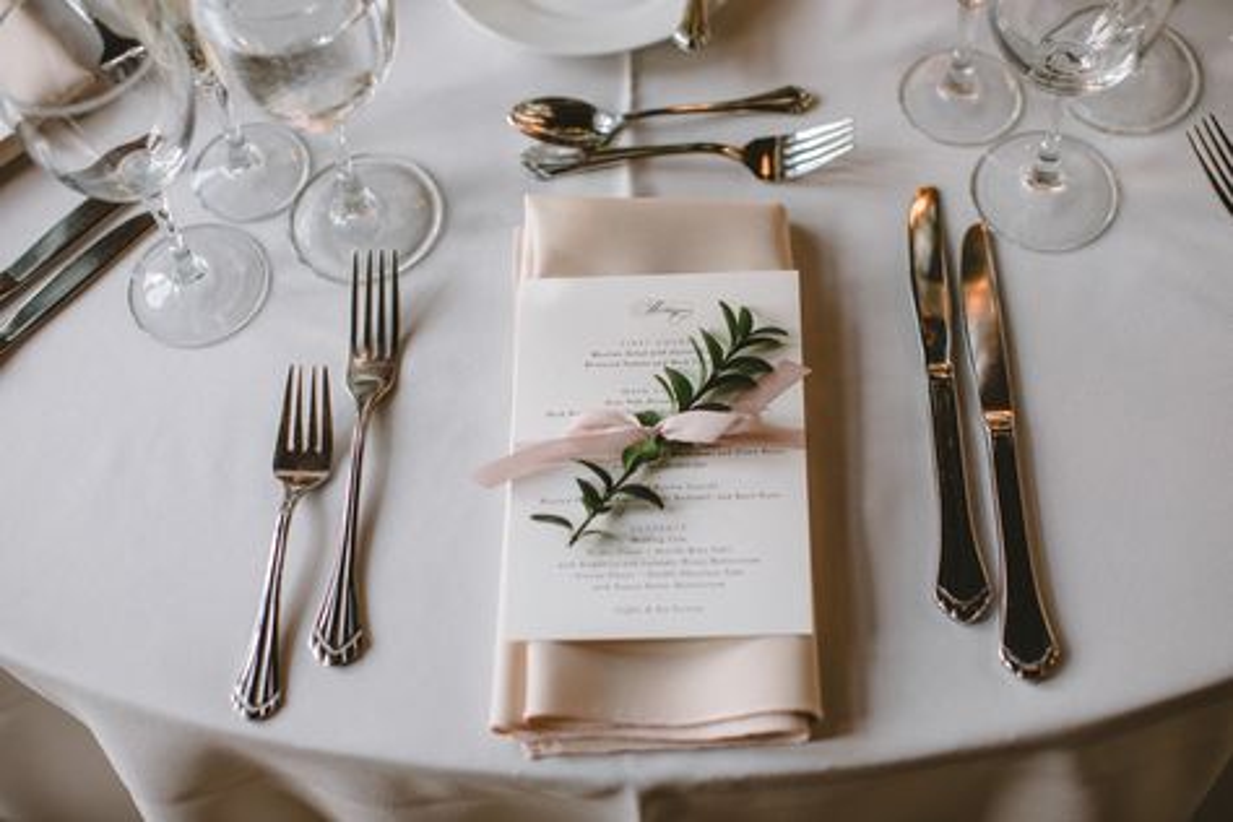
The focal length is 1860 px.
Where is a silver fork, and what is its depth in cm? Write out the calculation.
Location: (368, 394)
Endpoints: (336, 664), (378, 253)
Size in the image = sqrt((378 - 336)^2 + (664 - 253)^2) = 413 px
Physical size ≈ 19.6 cm
Depth = focal length * physical size / size in the image = 1860 * 19.6 / 413 = 88.3 cm
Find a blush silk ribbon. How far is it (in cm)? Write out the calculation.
Location: (669, 427)
Endpoints: (477, 472), (807, 373)
Size in the image = sqrt((807 - 477)^2 + (472 - 373)^2) = 345 px
Physical size ≈ 15.3 cm
Depth = focal length * physical size / size in the image = 1860 * 15.3 / 345 = 82.5 cm
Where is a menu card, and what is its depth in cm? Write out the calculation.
Location: (701, 487)
Endpoints: (628, 277), (675, 636)
Size in the image = sqrt((675 - 628)^2 + (636 - 277)^2) = 362 px
Physical size ≈ 15.9 cm
Depth = focal length * physical size / size in the image = 1860 * 15.9 / 362 = 81.7 cm
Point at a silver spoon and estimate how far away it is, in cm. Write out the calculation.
Location: (607, 123)
Endpoints: (511, 123), (815, 100)
Size in the image = sqrt((815 - 511)^2 + (123 - 100)^2) = 305 px
Physical size ≈ 15.6 cm
Depth = focal length * physical size / size in the image = 1860 * 15.6 / 305 = 95.1 cm
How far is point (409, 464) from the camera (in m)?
0.862
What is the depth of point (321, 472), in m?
0.858
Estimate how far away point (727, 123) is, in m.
0.955
